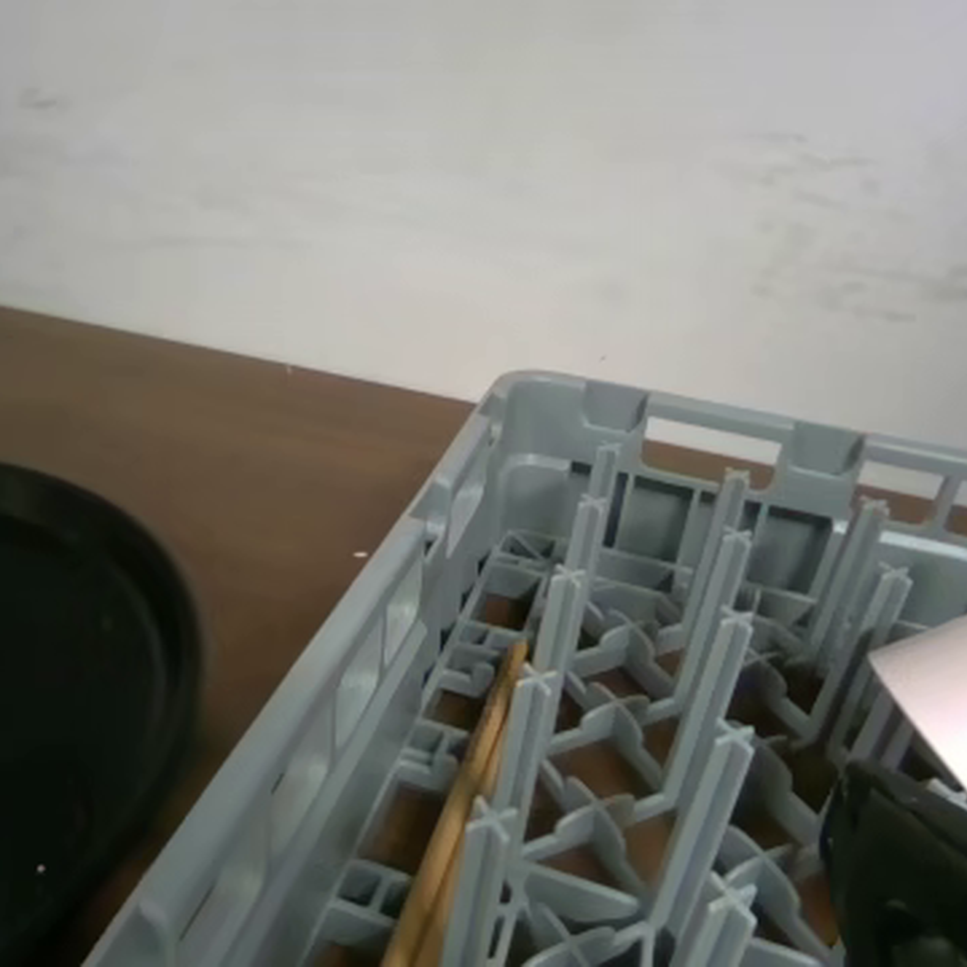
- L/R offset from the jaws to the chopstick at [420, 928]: Right 0.007 meters.
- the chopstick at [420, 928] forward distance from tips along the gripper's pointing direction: 0.100 meters.
